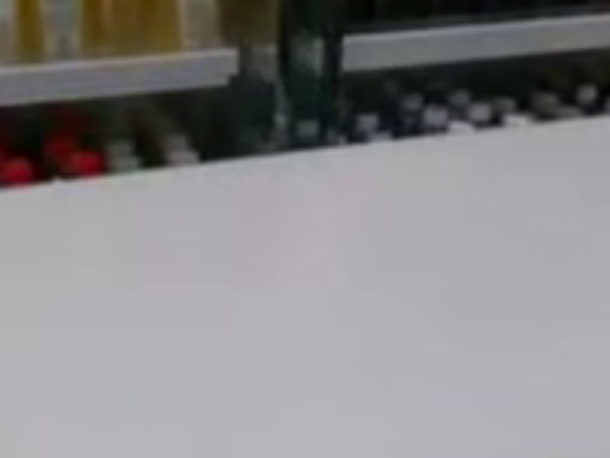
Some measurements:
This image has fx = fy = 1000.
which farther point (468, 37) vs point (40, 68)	point (468, 37)
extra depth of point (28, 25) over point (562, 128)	36.0 centimeters
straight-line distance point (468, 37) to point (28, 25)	51.3 centimeters
